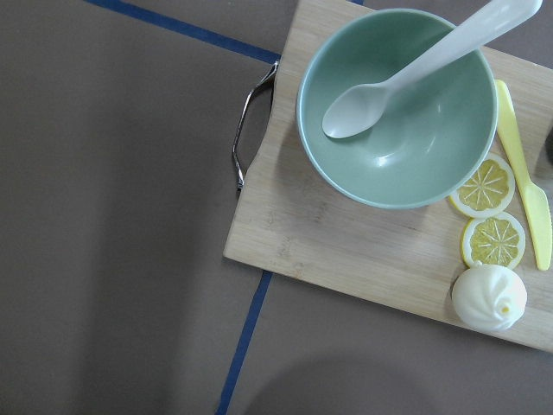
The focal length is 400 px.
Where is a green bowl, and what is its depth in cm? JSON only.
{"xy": [430, 140], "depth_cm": 31.5}
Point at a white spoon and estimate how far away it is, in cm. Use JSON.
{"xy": [358, 108], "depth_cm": 30.8}
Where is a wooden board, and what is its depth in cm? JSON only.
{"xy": [296, 228], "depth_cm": 35.0}
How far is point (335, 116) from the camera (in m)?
0.314
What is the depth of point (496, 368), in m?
0.375
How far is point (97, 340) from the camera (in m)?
0.361
